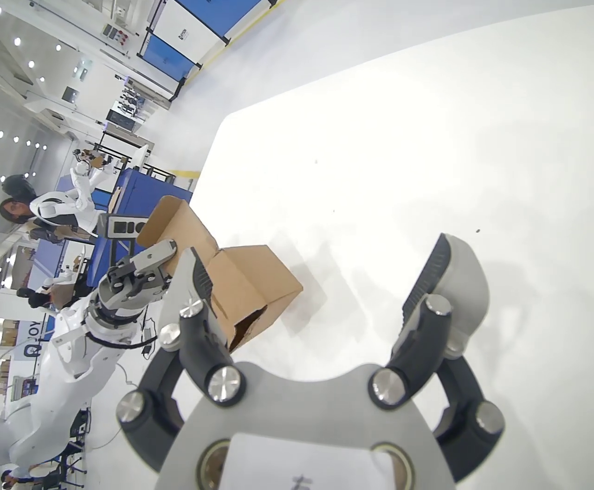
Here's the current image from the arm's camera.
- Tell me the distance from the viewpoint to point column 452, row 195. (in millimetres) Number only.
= 228
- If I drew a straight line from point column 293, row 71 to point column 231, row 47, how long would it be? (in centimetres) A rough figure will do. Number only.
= 263
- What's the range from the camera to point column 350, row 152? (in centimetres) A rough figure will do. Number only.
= 33
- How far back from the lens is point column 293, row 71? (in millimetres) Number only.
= 2063
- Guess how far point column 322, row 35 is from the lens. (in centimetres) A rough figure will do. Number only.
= 192
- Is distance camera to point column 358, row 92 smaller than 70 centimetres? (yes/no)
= yes
